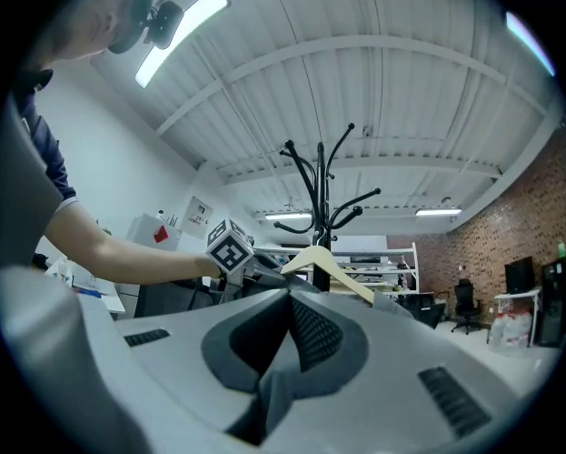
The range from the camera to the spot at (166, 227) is 124.6 centimetres.
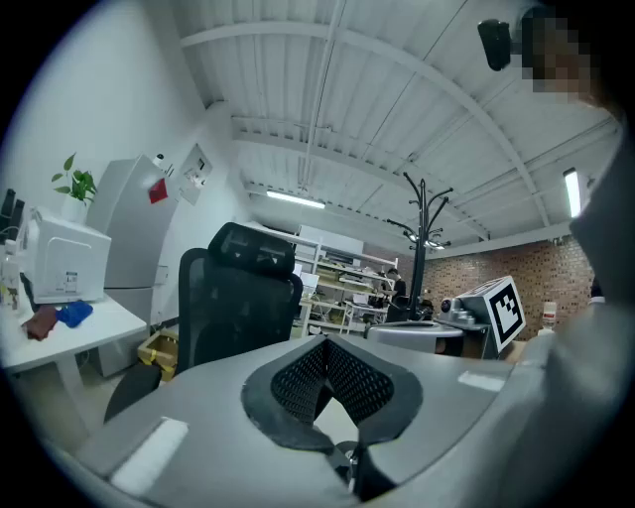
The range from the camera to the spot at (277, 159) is 223.3 centimetres.
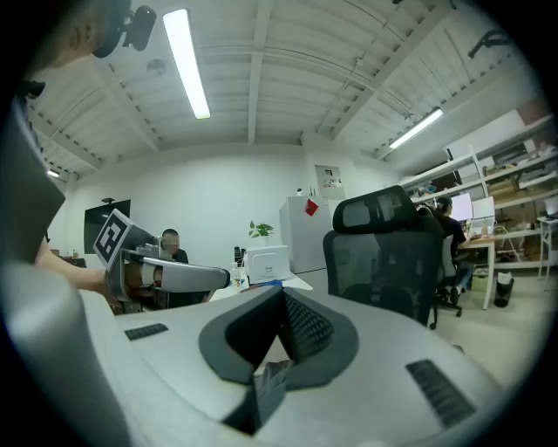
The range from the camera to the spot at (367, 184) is 230.8 centimetres.
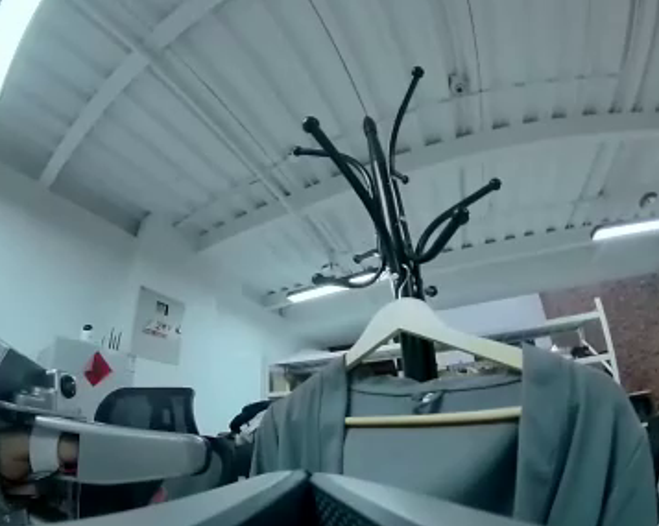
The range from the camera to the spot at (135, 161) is 182.5 centimetres.
